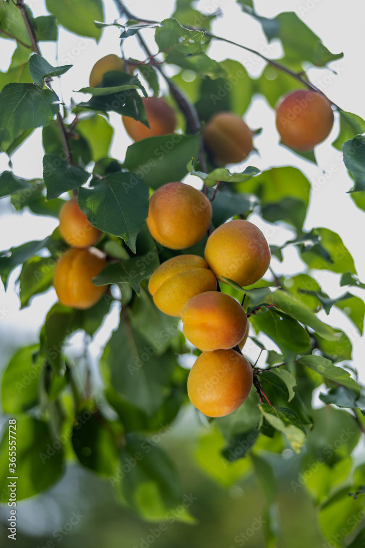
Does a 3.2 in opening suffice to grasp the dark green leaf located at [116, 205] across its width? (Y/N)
Y.

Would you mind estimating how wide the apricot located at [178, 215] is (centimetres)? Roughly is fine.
Approximately 4 cm.

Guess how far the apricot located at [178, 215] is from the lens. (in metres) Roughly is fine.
About 0.34 m.

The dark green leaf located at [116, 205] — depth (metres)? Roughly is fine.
I'd say 0.34 m.

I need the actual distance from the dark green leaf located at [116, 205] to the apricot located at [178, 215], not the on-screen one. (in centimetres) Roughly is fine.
Somewhere around 4 cm.

